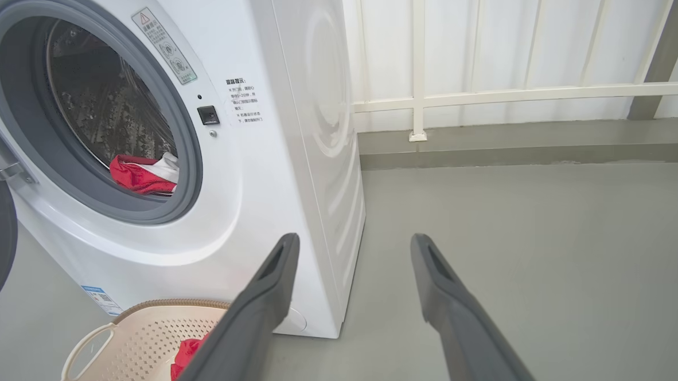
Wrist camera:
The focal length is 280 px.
[request] Work out how far pixel (389, 380) is from the camera's viewpoint.
[reply] 453 millimetres
[request] Pixel (631, 211) from pixel (389, 380), distance?
[reply] 739 millimetres
[request] How far does the camera sit from pixel (572, 115)?
[reply] 1029 millimetres
[request] Taking depth into account, what's the distance between pixel (307, 43) and pixel (507, 33)?
[reply] 834 millimetres
[request] Relative to pixel (522, 341), how far back does pixel (631, 211) sit?
[reply] 204 millimetres
[request] Distance from camera: which is greater, pixel (307, 43) or pixel (507, 33)?
[reply] pixel (507, 33)
